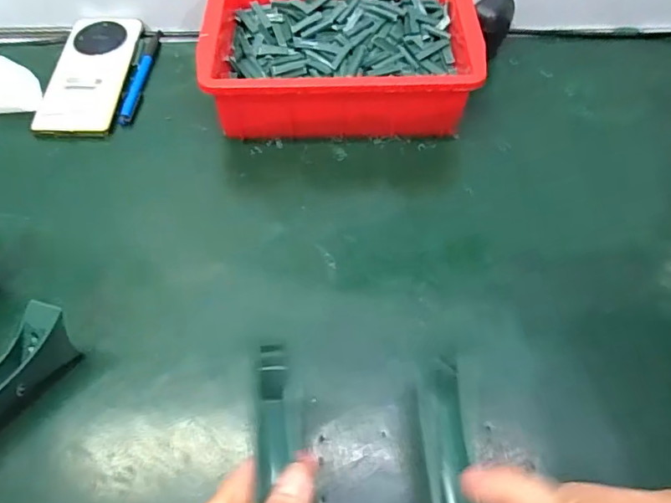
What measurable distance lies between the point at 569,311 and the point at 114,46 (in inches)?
20.11

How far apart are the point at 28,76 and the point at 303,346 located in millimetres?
401

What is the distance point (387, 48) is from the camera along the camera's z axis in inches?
19.84

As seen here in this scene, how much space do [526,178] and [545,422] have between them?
0.208 m

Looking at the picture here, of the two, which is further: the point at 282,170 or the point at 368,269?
the point at 282,170

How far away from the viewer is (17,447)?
33.4 cm

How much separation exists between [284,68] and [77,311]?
0.977 ft

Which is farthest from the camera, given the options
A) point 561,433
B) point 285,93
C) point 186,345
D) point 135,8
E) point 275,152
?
point 135,8

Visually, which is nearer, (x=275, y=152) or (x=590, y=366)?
(x=590, y=366)

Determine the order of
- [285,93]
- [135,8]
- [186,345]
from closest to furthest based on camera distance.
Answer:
1. [186,345]
2. [285,93]
3. [135,8]

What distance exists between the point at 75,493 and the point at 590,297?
1.237 feet

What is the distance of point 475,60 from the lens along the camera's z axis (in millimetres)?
428

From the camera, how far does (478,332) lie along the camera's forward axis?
37.5 centimetres

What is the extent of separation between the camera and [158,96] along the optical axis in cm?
51.0

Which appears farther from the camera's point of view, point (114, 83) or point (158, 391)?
point (114, 83)

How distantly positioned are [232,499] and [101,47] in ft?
1.570

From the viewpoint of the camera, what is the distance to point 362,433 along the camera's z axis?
1.115 ft

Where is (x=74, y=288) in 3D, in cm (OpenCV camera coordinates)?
(-20.5, 2.9, 39.9)

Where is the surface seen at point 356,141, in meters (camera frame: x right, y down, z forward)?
(0.020, -0.104, 0.476)

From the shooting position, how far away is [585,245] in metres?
0.412

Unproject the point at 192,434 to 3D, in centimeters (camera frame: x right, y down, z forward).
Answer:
(-9.4, 12.1, 33.8)

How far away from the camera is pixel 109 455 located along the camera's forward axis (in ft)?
1.070

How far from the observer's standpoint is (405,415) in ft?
1.136
